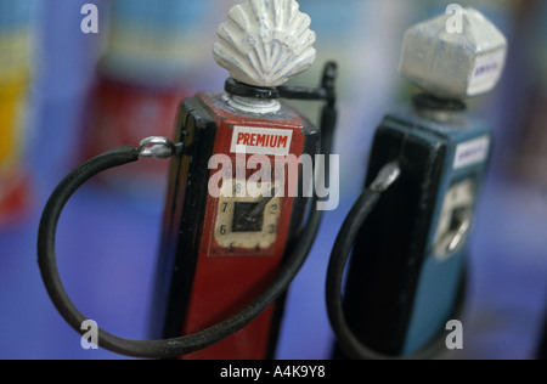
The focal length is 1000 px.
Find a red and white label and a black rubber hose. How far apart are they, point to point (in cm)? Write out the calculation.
Red and white label: at (261, 141), depth ≈ 14.5 cm
Black rubber hose: at (150, 344), depth ≈ 14.4 cm
Offset in the image plane ≈ 3.3 cm
Depth offset = 14.5 − 14.4 = 0.1 cm
Straight-line distance = √(offset in the image plane² + depth offset²) = √(3.3² + 0.1²) = 3.3 cm
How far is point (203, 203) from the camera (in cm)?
14.6
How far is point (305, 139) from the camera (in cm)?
14.9
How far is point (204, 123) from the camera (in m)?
0.142
